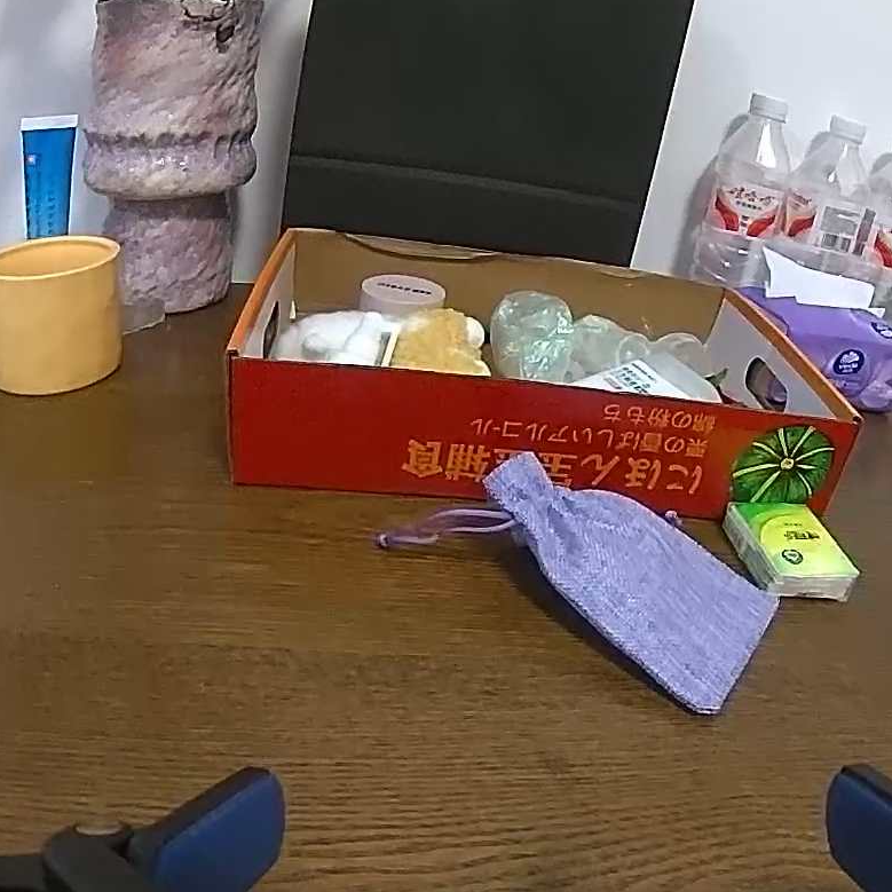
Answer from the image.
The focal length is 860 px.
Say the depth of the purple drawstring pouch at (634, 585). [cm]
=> Around 34.4 centimetres
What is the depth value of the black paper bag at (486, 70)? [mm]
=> Around 495 millimetres
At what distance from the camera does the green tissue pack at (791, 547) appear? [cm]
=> Around 41.3 centimetres
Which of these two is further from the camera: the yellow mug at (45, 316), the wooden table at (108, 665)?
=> The yellow mug
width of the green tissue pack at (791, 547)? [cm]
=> Around 6.0 centimetres
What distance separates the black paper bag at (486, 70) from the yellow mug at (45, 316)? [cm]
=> Around 31.7 centimetres
